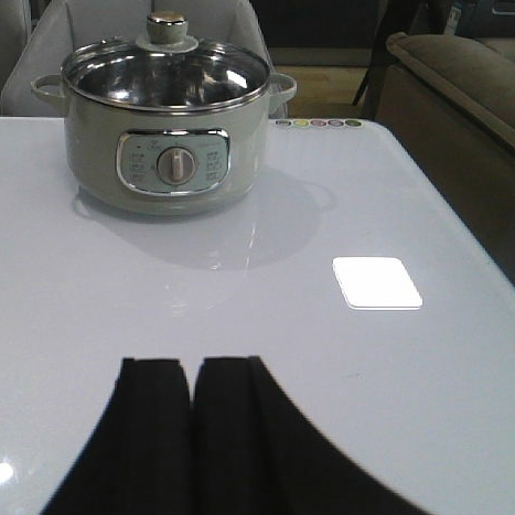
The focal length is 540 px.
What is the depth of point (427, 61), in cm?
146.9
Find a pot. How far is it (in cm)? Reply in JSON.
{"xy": [165, 110], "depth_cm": 53.8}
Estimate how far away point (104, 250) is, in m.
0.583
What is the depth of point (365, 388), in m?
0.449
